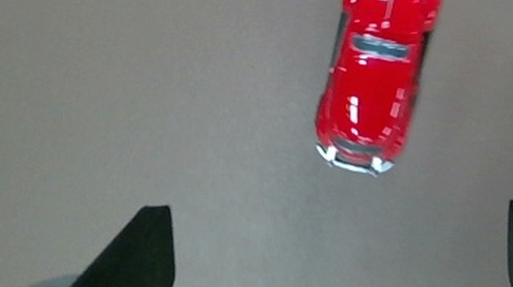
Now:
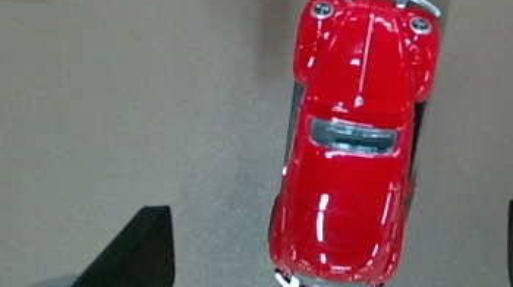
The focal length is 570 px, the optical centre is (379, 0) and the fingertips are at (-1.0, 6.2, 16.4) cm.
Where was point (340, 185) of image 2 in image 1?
[368, 80]
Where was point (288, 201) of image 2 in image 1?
[333, 92]
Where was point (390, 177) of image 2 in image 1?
[402, 78]
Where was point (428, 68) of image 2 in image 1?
[434, 8]
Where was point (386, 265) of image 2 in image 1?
[394, 142]
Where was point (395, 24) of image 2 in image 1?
out of view
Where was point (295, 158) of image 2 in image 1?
[339, 64]
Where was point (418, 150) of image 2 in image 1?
[423, 69]
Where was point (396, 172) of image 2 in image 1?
[407, 74]
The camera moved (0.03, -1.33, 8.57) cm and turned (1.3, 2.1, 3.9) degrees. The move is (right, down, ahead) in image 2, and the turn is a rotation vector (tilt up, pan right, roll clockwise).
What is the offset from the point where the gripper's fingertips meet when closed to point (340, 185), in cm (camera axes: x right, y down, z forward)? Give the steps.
Match in image 1: (368, 80)
Lens distortion: small
Without the rotation = (368, 80) rotated by (-1.3, -2.1, -3.9) degrees = (353, 95)
Shift in y = 95 - 185 = -90 px
Pixels from centre = 95 - 0 = 95 px
Depth = (focal length * move down - pixels from centre * move ahead) / shift = (570 * (-1.33) - 95 * 8.57) / (-90) = (-758.1 - 814.15) / (-90) = -1572.25 / (-90) = 17.5 cm
Right of the camera = (x - centre x) * depth / focal length = (340 - 379) * 17.5 / 570 = -1.2 cm
Down from the camera = (y - centre y) * depth / focal length = (185 - 0) * 17.5 / 570 = 5.7 cm
From the fingertips = (right, down, depth) - fingertips = (-1.2, 5.7, 17.5) - (-1.0, 6.2, 16.4) = (-0.2, -0.5, 1.1) cm
Would closing now pinch that exact spot? maybe
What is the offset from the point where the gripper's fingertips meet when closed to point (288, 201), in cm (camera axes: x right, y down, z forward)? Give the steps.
Match in image 1: (333, 92)
Lens distortion: small
Without the rotation = (333, 92) rotated by (-1.3, -2.1, -3.9) degrees = (319, 109)
Shift in y = 109 - 201 = -92 px
Pixels from centre = 109 - 0 = 109 px
Depth = (focal length * move down - pixels from centre * move ahead) / shift = (570 * (-1.33) - 109 * 8.57) / (-92) = (-758.1 - 934.13) / (-92) = -1692.23 / (-92) = 18.4 cm
Right of the camera = (x - centre x) * depth / focal length = (288 - 379) * 18.4 / 570 = -2.9 cm
Down from the camera = (y - centre y) * depth / focal length = (201 - 0) * 18.4 / 570 = 6.5 cm
From the fingertips = (right, down, depth) - fingertips = (-2.9, 6.5, 18.4) - (-1.0, 6.2, 16.4) = (-1.9, 0.3, 2.0) cm
Would closing now pinch that exact spot? no
